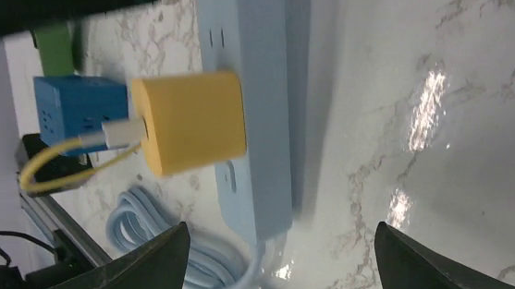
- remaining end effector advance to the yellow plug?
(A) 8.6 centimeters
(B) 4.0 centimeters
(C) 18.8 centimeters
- (B) 4.0 centimeters
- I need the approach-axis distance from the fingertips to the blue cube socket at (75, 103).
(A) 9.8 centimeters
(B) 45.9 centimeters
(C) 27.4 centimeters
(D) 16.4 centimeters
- (D) 16.4 centimeters
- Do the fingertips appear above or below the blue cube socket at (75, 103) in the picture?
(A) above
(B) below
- (B) below
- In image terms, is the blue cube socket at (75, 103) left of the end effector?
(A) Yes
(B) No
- (A) Yes
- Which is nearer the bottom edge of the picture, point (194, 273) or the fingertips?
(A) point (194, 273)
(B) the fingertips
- (A) point (194, 273)
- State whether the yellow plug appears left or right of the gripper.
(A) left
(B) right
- (A) left
